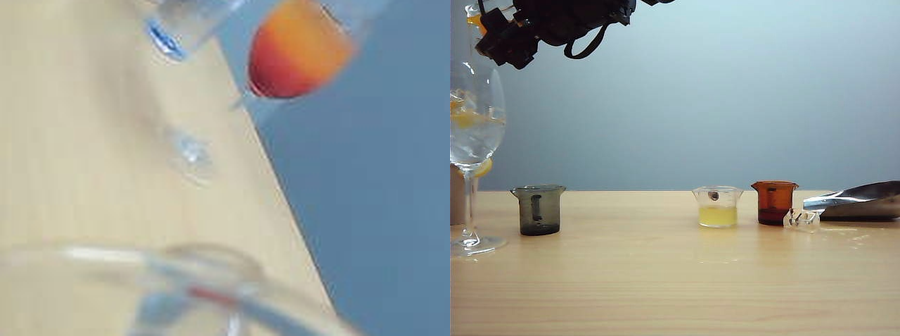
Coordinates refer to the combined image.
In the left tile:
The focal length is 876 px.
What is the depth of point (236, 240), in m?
0.763
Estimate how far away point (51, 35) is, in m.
0.778
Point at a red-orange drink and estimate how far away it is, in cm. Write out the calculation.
Location: (298, 45)
Edges: (254, 92), (330, 15)
Apparent size = √((330 − 254)² + (92 − 15)²) = 108 px
Actual size ≈ 9.1 cm
Depth = focal length × actual size / apparent size = 876 × 9.1 / 108 = 73.8 cm
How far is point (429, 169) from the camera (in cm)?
217.7
